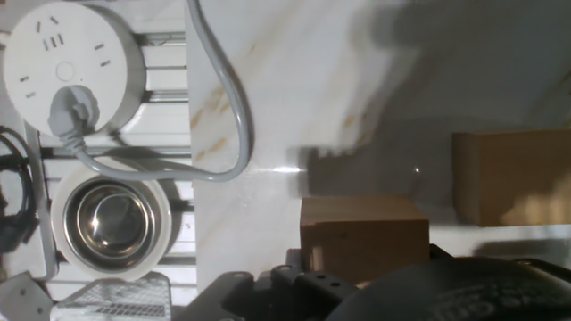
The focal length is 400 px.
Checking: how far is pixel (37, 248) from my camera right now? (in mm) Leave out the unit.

345

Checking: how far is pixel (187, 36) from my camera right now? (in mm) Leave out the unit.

320

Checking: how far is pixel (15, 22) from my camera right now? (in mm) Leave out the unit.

334

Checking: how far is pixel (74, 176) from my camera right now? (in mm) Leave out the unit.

322

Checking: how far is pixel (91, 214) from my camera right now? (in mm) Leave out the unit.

330

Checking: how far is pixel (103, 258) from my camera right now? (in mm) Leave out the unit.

326

